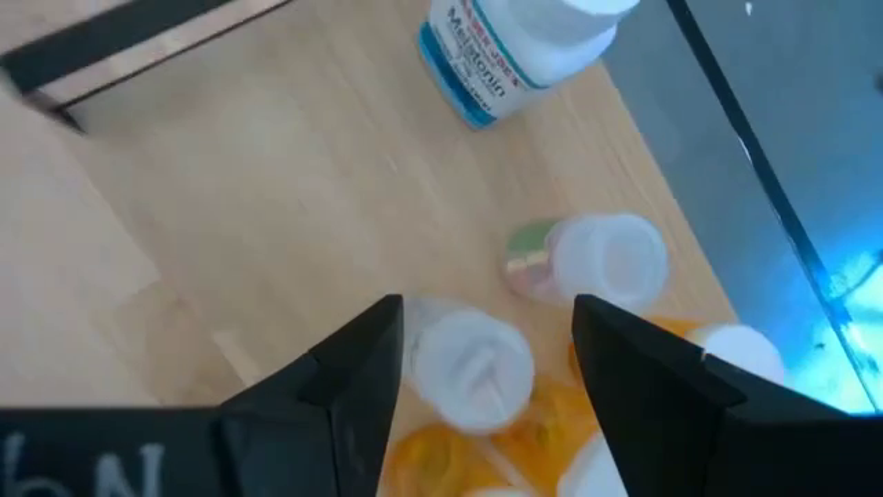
How far forward is the bottle @ (504, 47), measured from the fingertips along where the gripper points?
0.053 m

What is the up/down distance the TCP must travel in the tool frame to align with the bottle @ (504, 47)?
0.065 m up

